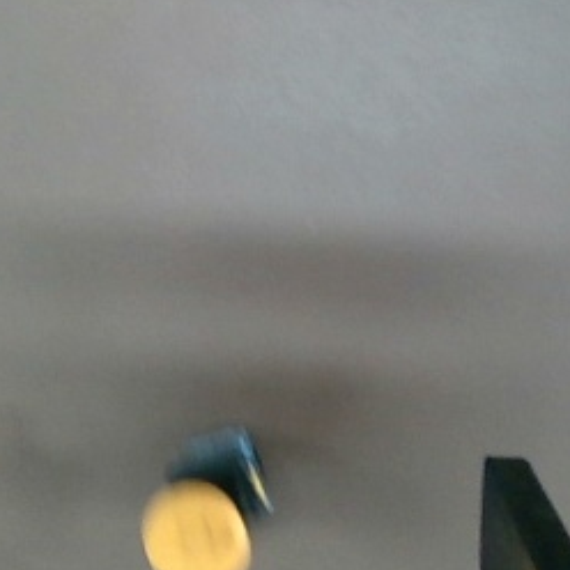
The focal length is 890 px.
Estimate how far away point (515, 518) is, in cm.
12.7
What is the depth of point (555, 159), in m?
0.394
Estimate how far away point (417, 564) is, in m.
0.400
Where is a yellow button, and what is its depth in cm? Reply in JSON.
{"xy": [194, 529], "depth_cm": 32.7}
